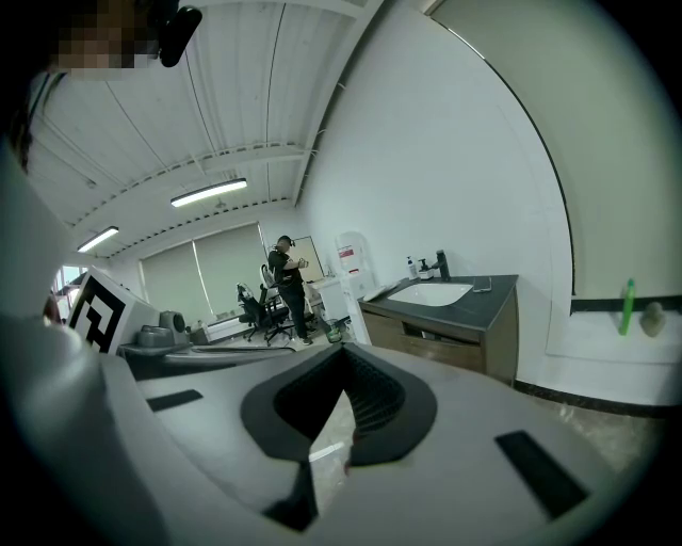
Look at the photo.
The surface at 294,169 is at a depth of 2.65 metres.
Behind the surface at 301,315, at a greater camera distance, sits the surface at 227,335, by 0.69 metres.
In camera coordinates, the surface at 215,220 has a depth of 3.12 metres.
